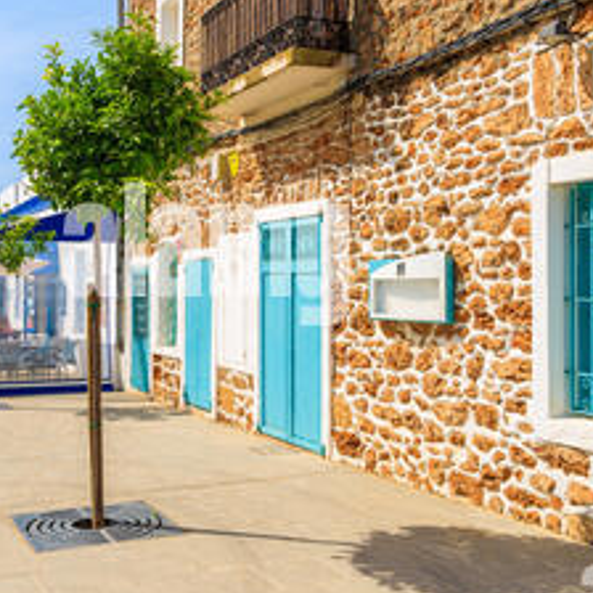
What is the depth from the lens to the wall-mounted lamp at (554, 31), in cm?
480.5
